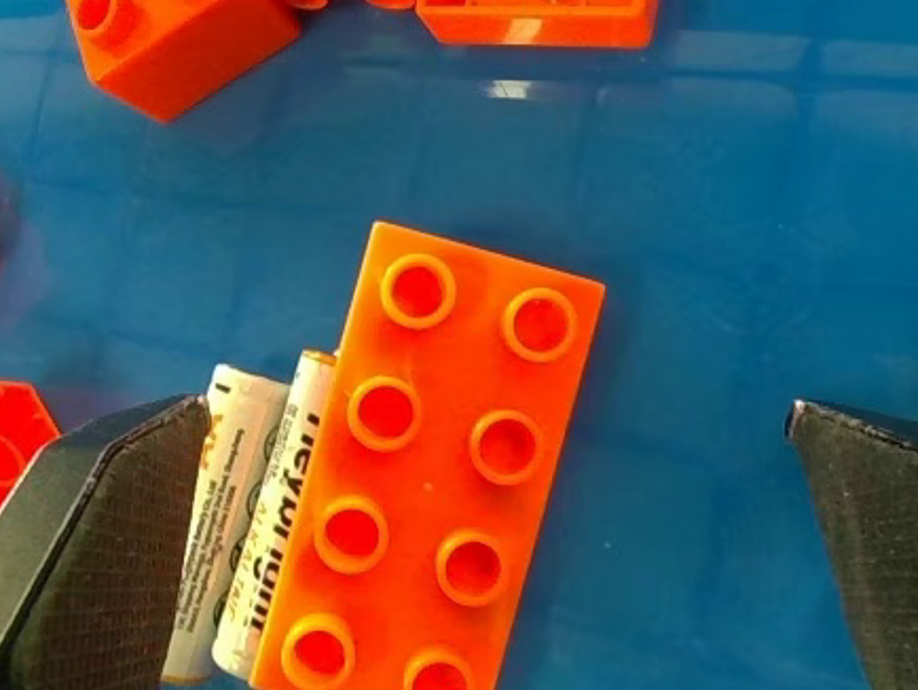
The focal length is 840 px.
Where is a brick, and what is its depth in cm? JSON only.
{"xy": [432, 475], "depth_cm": 10.6}
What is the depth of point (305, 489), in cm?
10.6
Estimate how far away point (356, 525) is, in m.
0.105
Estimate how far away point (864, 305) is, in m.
0.105
